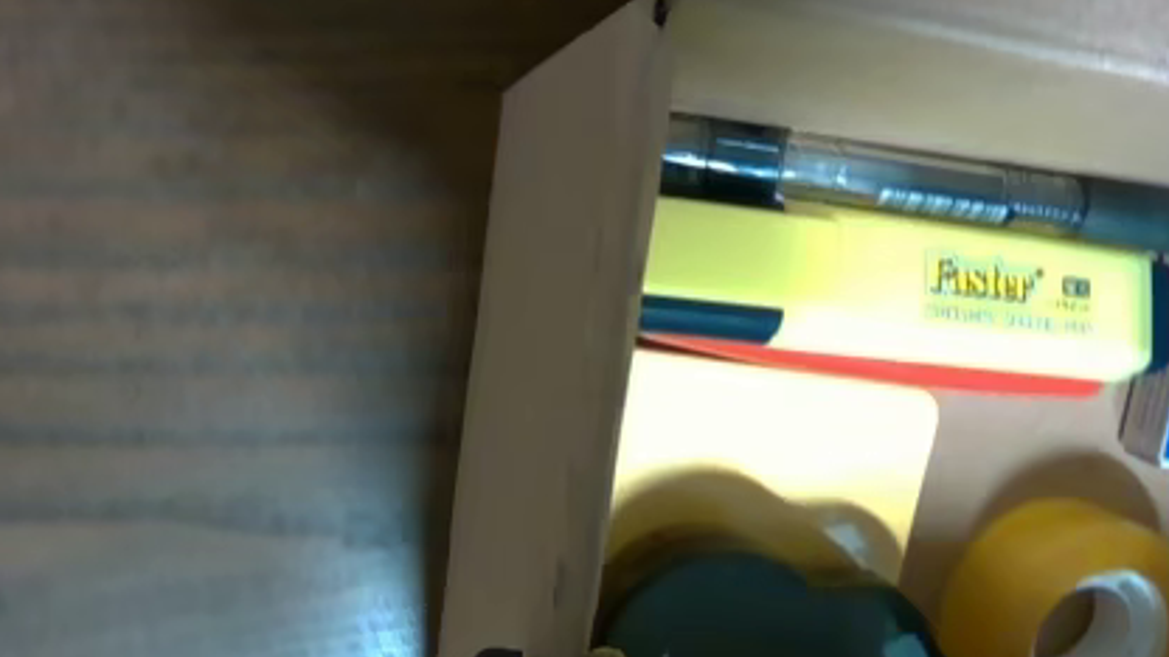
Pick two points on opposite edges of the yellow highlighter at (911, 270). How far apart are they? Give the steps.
Actual size ≈ 2.4 cm
Opposite edges: (902, 362), (917, 220)
Size in the image = √((917 - 902)² + (362 - 220)²) = 143 px
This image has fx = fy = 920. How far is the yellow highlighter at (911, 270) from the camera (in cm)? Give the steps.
Depth = focal length × actual size / size in the image = 920 × 2.4 / 143 = 15.4 cm
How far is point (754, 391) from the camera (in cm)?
17.0
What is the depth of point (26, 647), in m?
0.175
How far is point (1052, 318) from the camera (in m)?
0.159
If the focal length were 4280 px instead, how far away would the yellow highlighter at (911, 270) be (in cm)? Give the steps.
Depth = focal length × actual size / size in the image = 4280 × 2.4 / 143 = 71.8 cm
